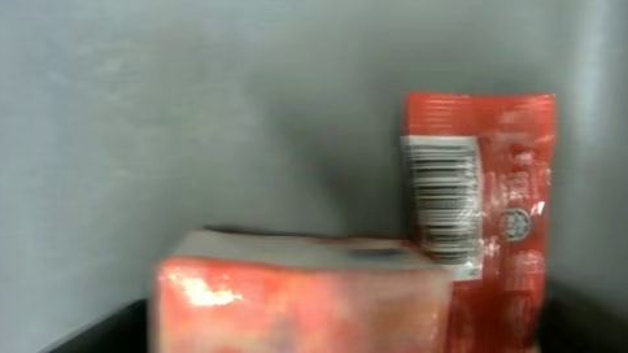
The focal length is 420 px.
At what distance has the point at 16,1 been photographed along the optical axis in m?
0.096

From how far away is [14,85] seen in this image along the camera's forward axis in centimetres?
9.8

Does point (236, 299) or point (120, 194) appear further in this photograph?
point (120, 194)

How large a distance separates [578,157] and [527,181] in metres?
0.021

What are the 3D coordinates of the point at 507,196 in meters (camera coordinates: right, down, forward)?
(0.041, 0.004, 0.086)

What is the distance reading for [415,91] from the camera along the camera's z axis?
97mm

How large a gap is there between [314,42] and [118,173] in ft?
0.177

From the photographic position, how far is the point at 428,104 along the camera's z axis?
8.9cm

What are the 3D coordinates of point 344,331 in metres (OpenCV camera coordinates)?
(0.005, 0.027, 0.073)

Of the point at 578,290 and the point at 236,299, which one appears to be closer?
the point at 236,299

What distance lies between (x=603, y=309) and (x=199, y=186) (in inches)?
3.97

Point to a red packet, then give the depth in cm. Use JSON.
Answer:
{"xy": [484, 184], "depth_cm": 8.6}

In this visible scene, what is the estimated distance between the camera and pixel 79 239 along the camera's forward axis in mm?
102

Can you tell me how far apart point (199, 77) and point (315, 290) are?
55mm

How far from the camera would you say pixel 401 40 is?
0.313ft

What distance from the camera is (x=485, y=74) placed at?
9.6cm

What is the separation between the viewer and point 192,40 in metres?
0.096

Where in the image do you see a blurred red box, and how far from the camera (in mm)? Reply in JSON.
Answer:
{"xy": [302, 319], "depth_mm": 73}
